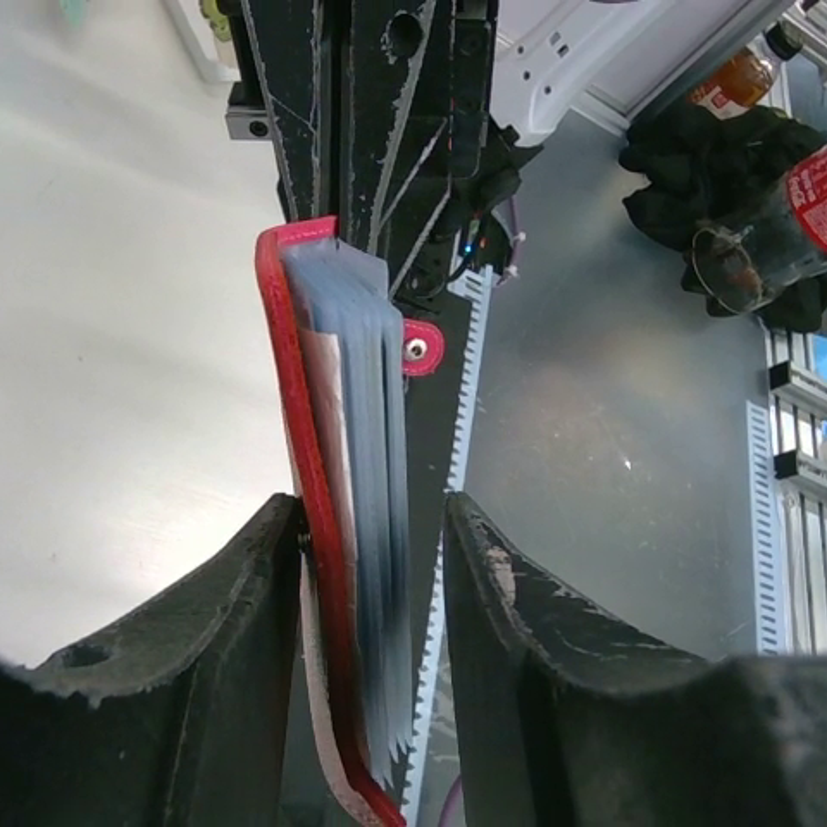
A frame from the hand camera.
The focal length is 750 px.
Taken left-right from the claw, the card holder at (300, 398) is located 11 mm left.
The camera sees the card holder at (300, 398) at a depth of 121 mm.
